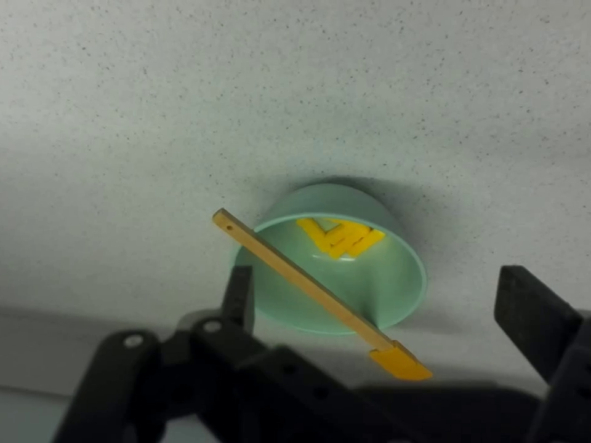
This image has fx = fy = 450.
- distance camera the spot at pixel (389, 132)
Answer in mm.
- Looks like 370 mm.
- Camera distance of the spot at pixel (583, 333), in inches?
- Around 4.4 in.
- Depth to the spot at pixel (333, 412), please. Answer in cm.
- I'd estimate 7.9 cm.
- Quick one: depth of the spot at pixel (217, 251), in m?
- That's 0.510 m.
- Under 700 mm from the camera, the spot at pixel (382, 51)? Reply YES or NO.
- YES
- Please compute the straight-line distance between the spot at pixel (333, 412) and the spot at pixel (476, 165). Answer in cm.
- Roughly 34.5 cm in a straight line.
